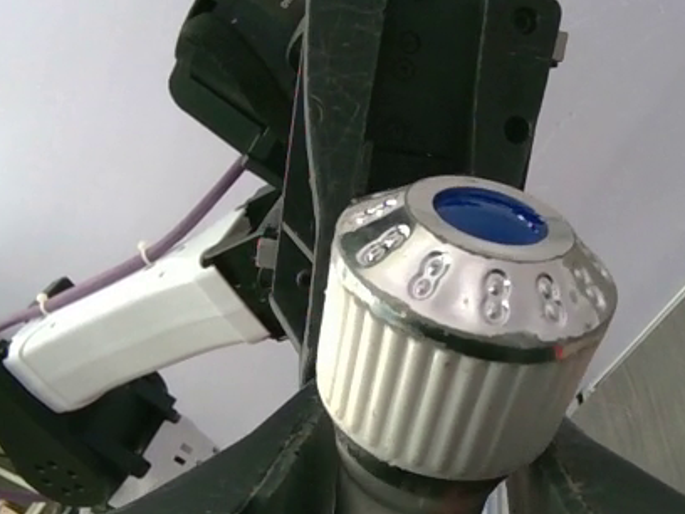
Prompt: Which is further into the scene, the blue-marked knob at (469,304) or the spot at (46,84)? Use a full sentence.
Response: Looking at the blue-marked knob at (469,304) and the spot at (46,84), the one further back is the spot at (46,84).

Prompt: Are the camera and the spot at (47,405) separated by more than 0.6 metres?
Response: No.

